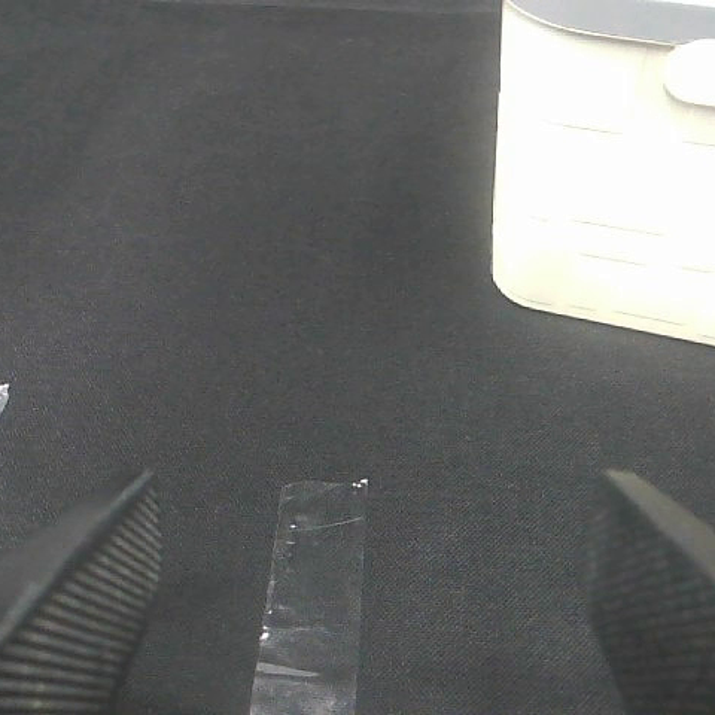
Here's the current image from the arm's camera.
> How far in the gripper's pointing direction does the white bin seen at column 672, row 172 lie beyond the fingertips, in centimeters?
24.9 cm from the fingertips.
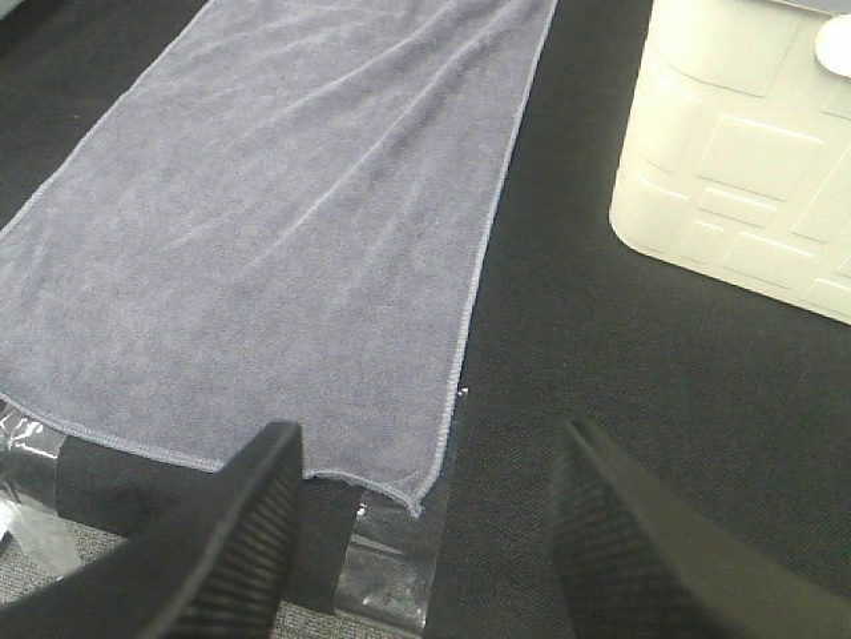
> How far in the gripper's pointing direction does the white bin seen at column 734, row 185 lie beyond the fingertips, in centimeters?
25.4 cm from the fingertips.
